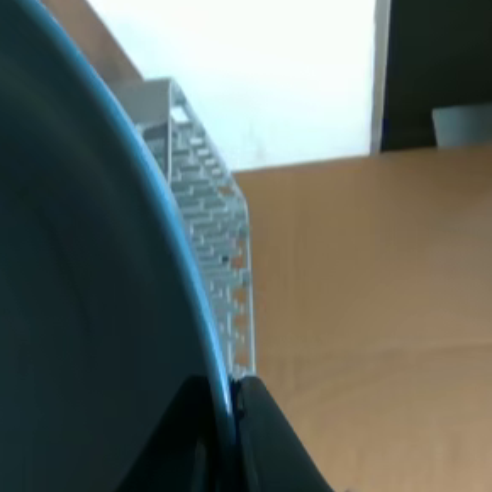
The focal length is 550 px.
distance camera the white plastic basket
0.912 metres

